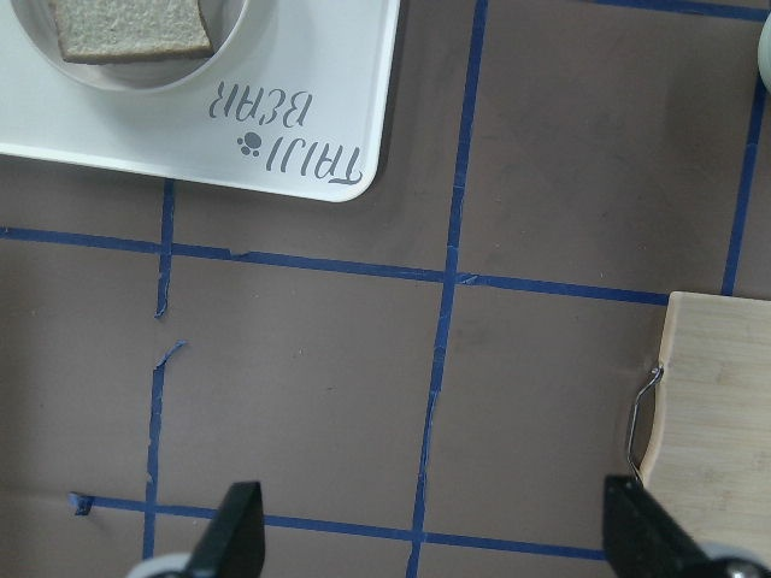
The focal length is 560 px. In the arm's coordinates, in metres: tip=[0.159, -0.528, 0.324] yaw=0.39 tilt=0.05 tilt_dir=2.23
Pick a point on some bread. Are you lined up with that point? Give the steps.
Bread: at (100, 30)
Spot straight below the gripper: (408, 332)
Offset right in the image: about -0.230 m
Offset up in the image: about 0.244 m
Image right, in the arm's axes = (cos(yaw), sin(yaw)) = (cos(0.39), sin(0.39)) = (0.925, 0.380)
Image up, in the arm's axes = (-sin(yaw), cos(yaw)) = (-0.380, 0.925)
Move = offset right * image right + offset up * image up = -0.230 * (0.925, 0.380) + 0.244 * (-0.380, 0.925) = (-0.305, 0.138) m
Target = tip + move = (0.159, -0.528) + (-0.305, 0.138) = (-0.146, -0.390) m
Length of the move = sqrt((-0.305)^2 + 0.138^2) = 0.335 m
Lined up (within 0.02 m)? 0.335 >= 0.02, so no
